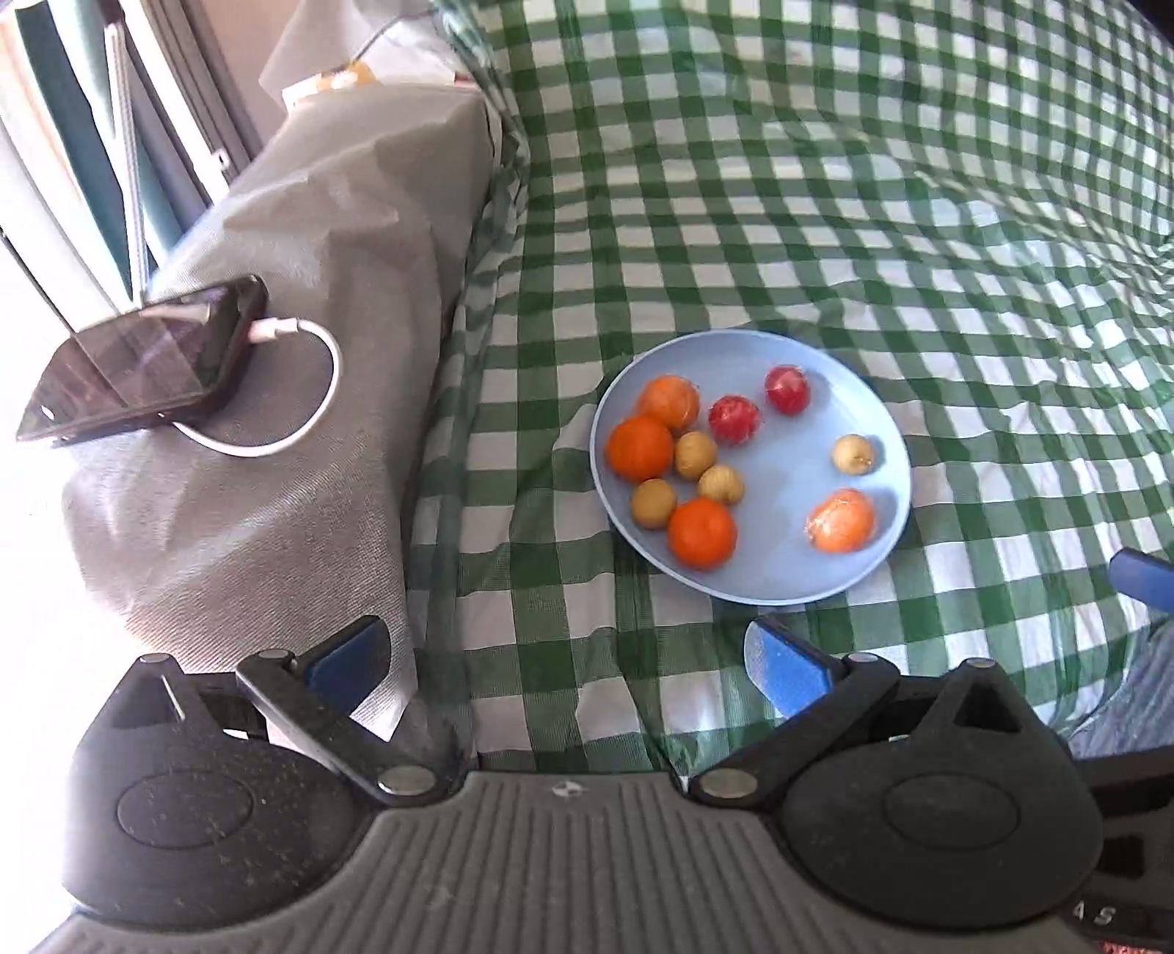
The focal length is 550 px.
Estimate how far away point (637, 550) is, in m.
0.301
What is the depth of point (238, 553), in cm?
17.2
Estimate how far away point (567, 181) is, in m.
0.518
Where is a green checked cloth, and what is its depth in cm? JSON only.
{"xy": [931, 194], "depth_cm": 44.0}
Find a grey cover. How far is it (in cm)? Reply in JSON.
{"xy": [221, 558], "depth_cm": 16.8}
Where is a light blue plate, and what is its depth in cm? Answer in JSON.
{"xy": [789, 472], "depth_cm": 31.7}
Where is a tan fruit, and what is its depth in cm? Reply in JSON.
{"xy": [695, 455], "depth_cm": 30.9}
